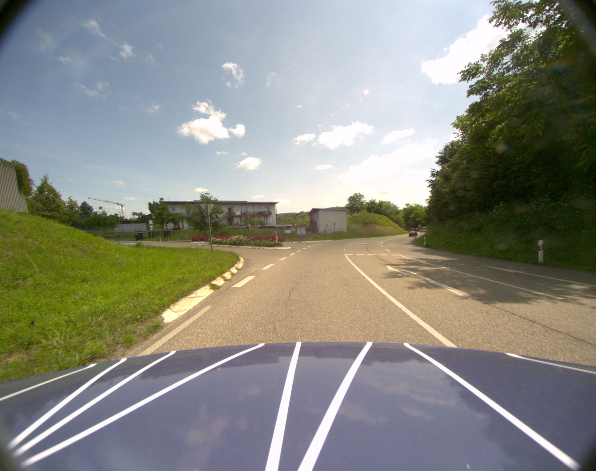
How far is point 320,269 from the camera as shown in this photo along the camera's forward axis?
9330 mm

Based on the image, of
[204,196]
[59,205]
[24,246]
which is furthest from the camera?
[204,196]

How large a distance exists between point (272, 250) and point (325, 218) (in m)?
34.3

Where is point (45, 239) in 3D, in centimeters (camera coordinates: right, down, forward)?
(-838, 6, 693)

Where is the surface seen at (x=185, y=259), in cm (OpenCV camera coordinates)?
(-638, 121, 1175)

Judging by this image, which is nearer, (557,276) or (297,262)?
(557,276)

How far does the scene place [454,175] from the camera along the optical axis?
19.8 meters

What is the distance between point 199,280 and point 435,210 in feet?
93.8

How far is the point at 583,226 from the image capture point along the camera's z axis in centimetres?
943

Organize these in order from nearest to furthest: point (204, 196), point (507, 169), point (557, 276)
point (557, 276)
point (507, 169)
point (204, 196)

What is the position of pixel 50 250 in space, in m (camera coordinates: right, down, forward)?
(-7.76, 0.39, 6.52)

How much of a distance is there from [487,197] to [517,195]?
1.60 meters

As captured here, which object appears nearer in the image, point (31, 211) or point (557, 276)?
point (557, 276)

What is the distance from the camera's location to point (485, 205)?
58.1 feet

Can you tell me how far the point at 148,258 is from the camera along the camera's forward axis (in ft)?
34.6

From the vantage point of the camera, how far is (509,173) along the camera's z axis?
14.5 m

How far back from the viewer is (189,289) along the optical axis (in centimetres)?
526

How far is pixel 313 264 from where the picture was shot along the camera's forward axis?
10.6m

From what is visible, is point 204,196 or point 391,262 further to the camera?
point 204,196

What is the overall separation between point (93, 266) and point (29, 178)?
36.5ft

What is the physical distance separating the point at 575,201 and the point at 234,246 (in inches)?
966

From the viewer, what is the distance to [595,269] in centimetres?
780

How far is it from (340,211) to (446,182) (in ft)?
106
